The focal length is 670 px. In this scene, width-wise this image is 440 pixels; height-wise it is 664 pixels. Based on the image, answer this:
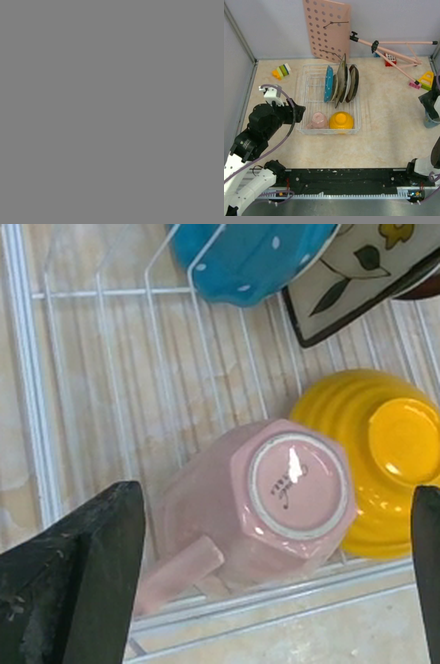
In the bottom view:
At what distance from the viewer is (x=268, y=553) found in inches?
11.35

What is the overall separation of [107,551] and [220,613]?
0.971 ft

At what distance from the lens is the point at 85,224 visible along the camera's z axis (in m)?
0.454

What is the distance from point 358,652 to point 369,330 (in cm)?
23.0

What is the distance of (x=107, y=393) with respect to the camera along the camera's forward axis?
0.426 meters

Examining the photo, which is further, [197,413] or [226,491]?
[197,413]

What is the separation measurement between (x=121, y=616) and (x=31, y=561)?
0.038 m

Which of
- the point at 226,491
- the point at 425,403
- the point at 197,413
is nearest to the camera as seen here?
the point at 226,491

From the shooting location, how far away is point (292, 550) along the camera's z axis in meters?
0.287

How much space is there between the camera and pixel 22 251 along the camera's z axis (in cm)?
41.0

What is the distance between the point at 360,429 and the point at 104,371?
0.539ft

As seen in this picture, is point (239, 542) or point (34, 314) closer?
point (239, 542)

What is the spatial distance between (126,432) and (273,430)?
14.9cm

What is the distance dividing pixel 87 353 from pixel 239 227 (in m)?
0.123

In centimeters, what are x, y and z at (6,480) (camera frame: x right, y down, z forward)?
(-12.1, 2.0, 39.6)

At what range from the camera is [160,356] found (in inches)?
17.50

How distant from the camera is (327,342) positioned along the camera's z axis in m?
0.481

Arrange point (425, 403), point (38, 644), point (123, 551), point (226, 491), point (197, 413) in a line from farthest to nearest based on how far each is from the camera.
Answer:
point (197, 413) > point (425, 403) > point (226, 491) > point (123, 551) > point (38, 644)

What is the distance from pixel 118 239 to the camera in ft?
1.494

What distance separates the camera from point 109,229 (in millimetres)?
457

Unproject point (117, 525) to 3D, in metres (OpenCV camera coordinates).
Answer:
(-0.019, 0.015, 0.127)

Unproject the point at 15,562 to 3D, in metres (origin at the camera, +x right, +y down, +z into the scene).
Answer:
(-0.029, 0.017, 0.100)

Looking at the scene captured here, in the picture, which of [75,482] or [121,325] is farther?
[121,325]
